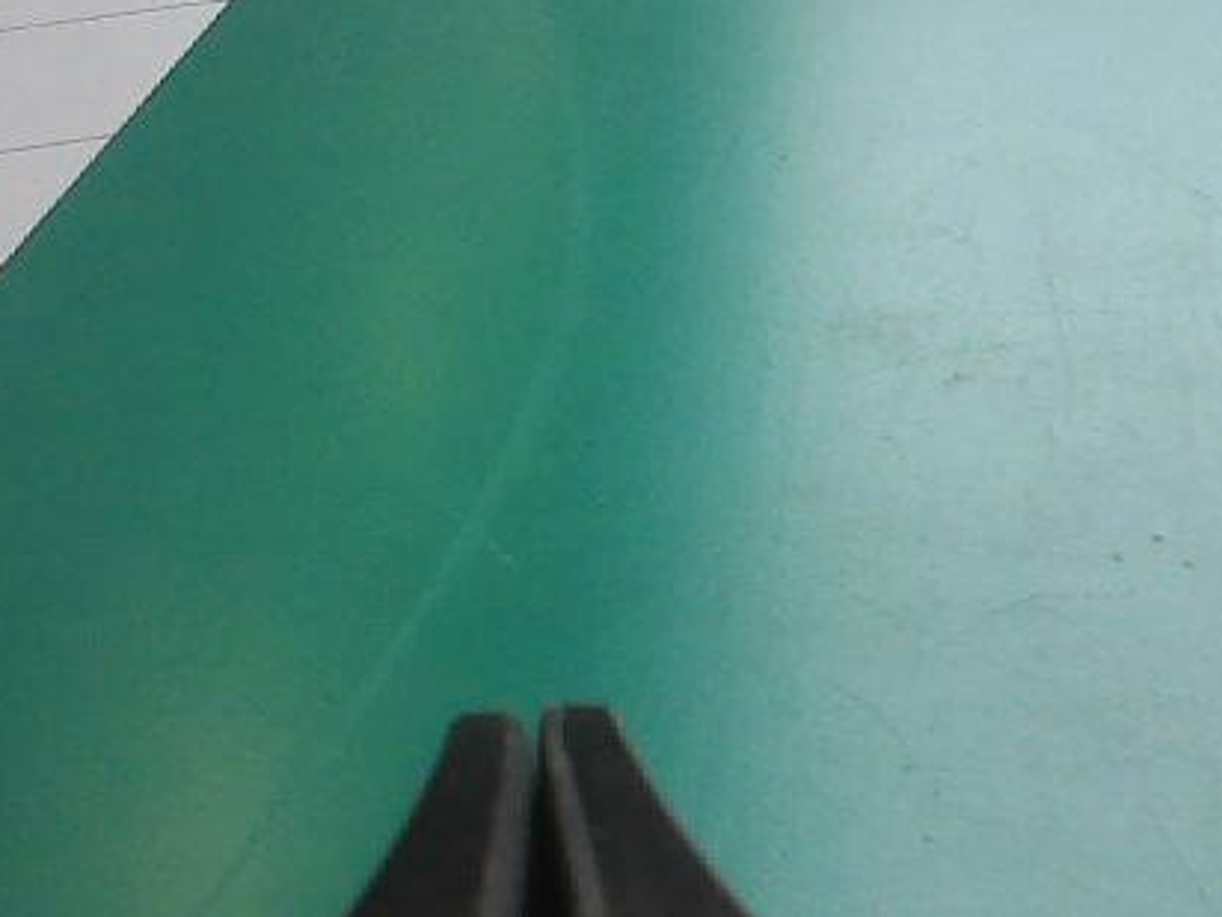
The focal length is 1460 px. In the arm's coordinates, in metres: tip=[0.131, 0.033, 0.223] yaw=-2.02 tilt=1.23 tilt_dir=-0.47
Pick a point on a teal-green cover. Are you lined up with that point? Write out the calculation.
Teal-green cover: pixel (917, 390)
Going straight down, the gripper lands: below the picture
Offset right in the picture ≈ 0.125 m
Offset up in the picture ≈ 0.270 m
Picture right, in the arm's axes = (cos(yaw), sin(yaw)) = (cos(-2.02), sin(-2.02)) = (-0.434, -0.901)
Picture up, in the arm's axes = (-sin(yaw), cos(yaw)) = (0.901, -0.434)
Move = offset right * picture right + offset up * picture up = 0.125 * (-0.434, -0.901) + 0.270 * (0.901, -0.434) = (0.189, -0.230) m
Target = tip + move = (0.131, 0.033) + (0.189, -0.230) = (0.320, -0.197) m
Distance to move = sqrt(0.189^2 + (-0.230)^2) = 0.298 m
Lined up (within 0.02 m)? 0.298 >= 0.02, so no
